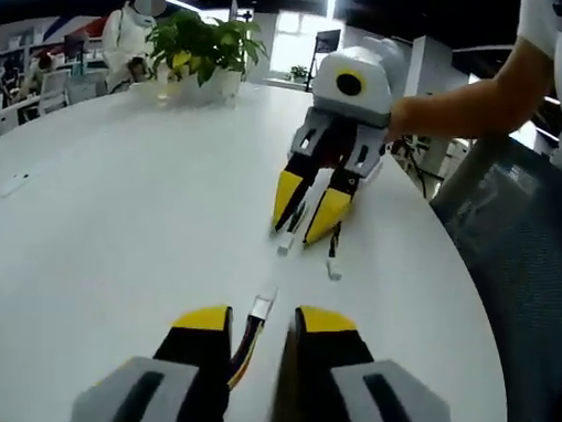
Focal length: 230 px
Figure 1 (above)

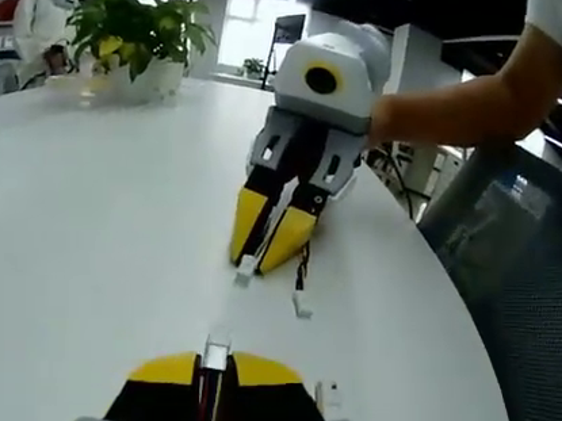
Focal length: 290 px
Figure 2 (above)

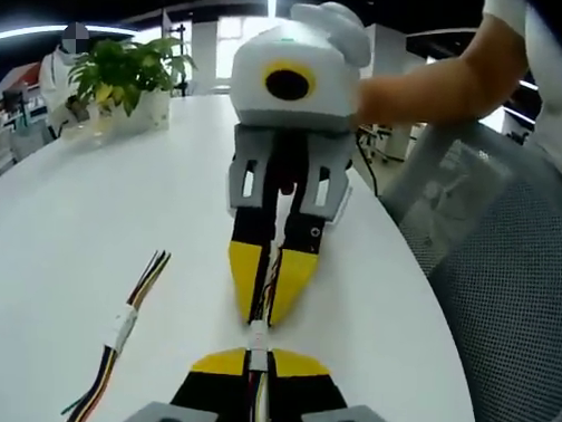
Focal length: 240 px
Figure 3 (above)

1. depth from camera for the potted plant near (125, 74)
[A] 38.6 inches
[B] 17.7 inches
B
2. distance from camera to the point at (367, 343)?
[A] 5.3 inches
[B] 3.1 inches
A
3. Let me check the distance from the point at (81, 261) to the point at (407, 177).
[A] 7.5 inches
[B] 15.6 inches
B
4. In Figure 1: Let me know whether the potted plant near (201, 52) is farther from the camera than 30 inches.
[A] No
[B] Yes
A
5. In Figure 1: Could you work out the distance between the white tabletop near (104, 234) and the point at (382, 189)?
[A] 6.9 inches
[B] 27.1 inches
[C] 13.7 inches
C
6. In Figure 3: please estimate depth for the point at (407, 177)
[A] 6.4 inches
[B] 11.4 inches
B
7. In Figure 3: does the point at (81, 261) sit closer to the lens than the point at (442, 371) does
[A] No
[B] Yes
A
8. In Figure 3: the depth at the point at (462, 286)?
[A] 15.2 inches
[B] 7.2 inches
B
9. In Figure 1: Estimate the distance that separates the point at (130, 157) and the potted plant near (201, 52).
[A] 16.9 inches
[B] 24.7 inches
A
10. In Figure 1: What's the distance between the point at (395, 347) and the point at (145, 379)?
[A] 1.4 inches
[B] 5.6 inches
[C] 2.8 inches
B
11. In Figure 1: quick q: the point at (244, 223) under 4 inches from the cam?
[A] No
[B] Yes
A
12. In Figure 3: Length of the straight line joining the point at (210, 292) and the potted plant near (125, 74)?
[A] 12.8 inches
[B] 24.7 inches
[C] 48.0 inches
B
